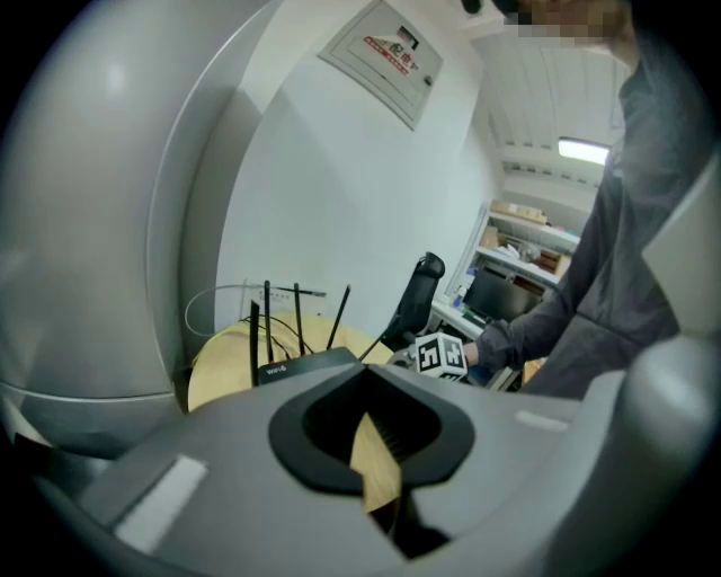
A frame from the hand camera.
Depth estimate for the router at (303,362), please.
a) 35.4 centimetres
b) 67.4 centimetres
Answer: a) 35.4 centimetres
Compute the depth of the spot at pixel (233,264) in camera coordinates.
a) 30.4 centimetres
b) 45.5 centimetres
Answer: b) 45.5 centimetres
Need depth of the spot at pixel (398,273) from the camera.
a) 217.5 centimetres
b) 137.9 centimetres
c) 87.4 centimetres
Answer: c) 87.4 centimetres
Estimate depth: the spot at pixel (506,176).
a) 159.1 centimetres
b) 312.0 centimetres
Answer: a) 159.1 centimetres
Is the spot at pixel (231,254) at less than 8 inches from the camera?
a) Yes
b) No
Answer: b) No
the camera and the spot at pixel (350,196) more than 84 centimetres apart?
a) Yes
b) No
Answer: b) No
